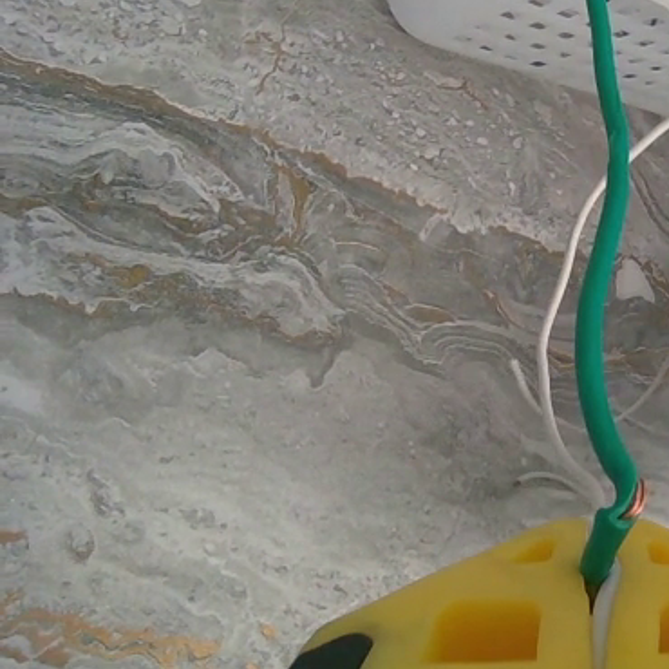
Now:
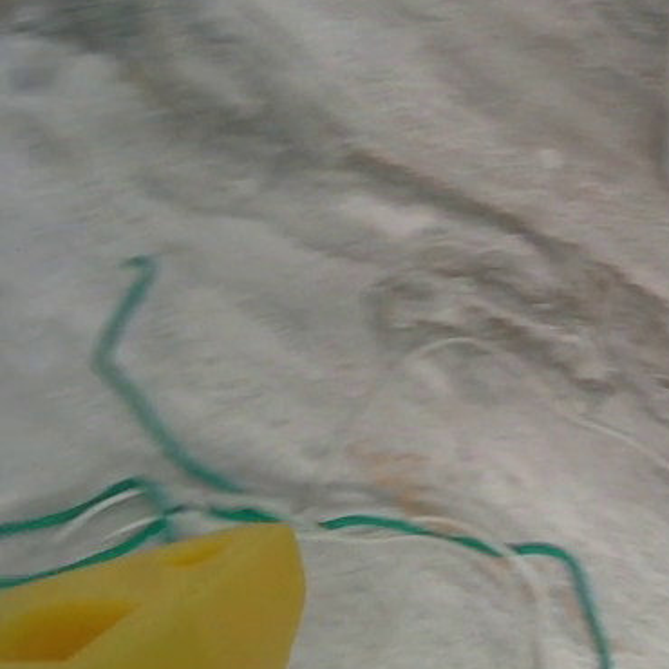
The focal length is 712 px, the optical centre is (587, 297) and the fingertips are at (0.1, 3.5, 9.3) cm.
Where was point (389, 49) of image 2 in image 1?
out of view
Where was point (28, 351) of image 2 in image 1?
out of view
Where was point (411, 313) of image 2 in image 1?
out of view
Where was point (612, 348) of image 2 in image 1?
[336, 279]
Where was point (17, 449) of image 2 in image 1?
out of view
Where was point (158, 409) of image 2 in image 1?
out of view
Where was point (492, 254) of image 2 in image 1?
[99, 159]
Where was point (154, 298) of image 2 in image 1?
out of view
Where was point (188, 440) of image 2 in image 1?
out of view
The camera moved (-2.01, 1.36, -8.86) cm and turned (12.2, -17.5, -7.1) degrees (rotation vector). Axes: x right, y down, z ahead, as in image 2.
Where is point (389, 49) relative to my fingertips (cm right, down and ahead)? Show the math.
Match in image 1: out of view, so can't triangulate
Depth ≈ 30.3 cm
Right of the camera = (x − centre x) × depth ÷ focal length = (389 − 587) × 30.3 ÷ 712 = -8.4 cm
Down from the camera = (y − centre y) × depth ÷ focal length = (49 − 297) × 30.3 ÷ 712 = -10.6 cm
Offset = (right, down, depth) − fingertips = (-8.4, -10.6, 30.3) − (0.1, 3.5, 9.3) = (-8.5, -14.1, 21.0) cm
Is that point where the fingertips would close? no
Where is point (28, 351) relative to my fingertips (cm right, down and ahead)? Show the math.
Match in image 1: out of view, so can't triangulate
Depth ≈ 21.2 cm
Right of the camera ≈ -16.9 cm
Down from the camera ≈ 1.6 cm
Offset = (right, down, depth) − fingertips = (-16.9, 1.6, 21.2) − (0.1, 3.5, 9.3) = (-17.0, -1.9, 11.9) cm
Is that point where the fingertips would close? no
